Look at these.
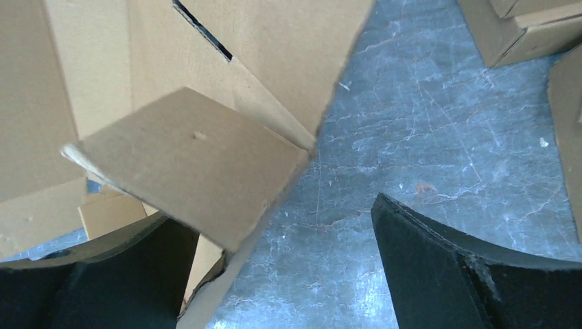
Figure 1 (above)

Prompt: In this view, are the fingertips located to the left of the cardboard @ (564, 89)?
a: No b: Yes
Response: b

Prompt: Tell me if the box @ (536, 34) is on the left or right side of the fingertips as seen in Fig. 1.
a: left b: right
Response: b

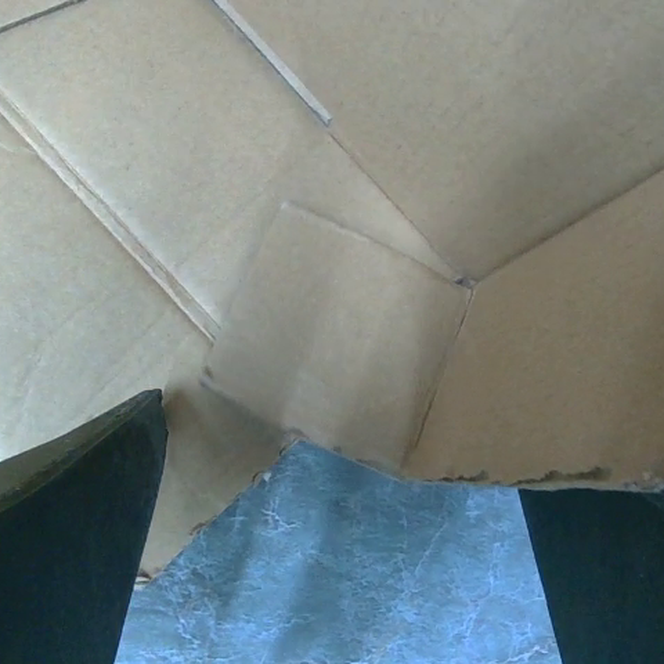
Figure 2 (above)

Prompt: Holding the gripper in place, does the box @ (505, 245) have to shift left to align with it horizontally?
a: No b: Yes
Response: b

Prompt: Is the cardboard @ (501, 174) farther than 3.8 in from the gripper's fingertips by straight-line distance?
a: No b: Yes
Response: a

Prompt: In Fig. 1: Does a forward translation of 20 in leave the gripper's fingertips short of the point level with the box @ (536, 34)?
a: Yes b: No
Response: b

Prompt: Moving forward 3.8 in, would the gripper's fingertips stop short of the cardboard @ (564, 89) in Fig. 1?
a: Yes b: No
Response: a

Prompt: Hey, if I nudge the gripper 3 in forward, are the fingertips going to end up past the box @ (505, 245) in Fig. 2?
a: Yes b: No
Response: a

